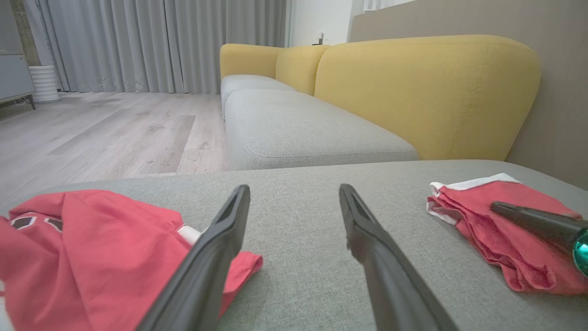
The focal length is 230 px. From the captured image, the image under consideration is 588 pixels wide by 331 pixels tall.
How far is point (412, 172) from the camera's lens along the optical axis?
418 mm

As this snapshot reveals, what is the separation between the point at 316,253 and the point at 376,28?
1.655 metres

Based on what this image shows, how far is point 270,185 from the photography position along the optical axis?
1.118 ft

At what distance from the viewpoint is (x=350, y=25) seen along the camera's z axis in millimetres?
1680

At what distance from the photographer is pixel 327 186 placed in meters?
0.344

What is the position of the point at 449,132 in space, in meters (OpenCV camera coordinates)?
(0.473, -0.134, 0.674)

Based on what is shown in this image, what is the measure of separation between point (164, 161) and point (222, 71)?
175.9 cm

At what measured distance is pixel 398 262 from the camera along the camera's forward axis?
0.216ft

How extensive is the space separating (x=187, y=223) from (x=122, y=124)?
201.2 cm

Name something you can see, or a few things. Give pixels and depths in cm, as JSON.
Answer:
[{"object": "crumpled garment", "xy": [92, 248], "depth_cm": 15.3}]

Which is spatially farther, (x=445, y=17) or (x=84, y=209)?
(x=445, y=17)

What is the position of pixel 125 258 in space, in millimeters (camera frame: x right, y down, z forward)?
(-119, 58, 154)

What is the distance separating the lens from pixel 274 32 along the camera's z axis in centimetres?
325.3

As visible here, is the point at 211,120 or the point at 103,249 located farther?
the point at 211,120

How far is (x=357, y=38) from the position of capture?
5.313 feet

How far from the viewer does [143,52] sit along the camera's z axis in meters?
2.852

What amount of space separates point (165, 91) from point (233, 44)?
1.336m

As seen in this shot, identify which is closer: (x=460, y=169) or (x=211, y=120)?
(x=460, y=169)
